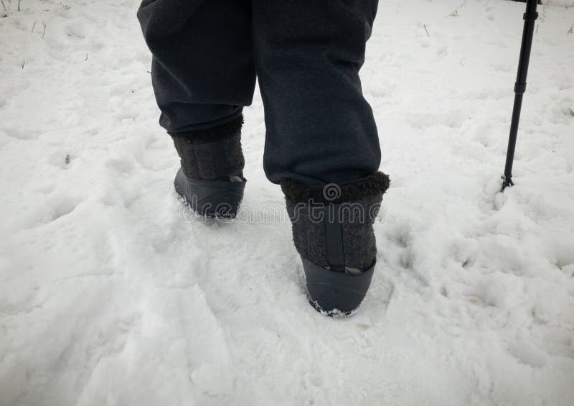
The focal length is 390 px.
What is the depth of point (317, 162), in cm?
52.5
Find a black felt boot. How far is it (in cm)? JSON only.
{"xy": [336, 239], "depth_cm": 57.2}
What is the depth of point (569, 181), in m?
0.85
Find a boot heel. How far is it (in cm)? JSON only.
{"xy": [336, 289], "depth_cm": 60.9}
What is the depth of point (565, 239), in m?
0.71
